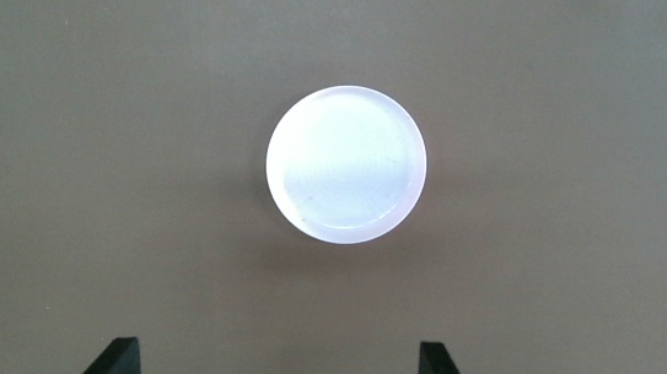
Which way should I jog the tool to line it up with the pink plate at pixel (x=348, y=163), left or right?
right
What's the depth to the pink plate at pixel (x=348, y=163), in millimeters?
565
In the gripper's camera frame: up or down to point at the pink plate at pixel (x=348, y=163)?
up
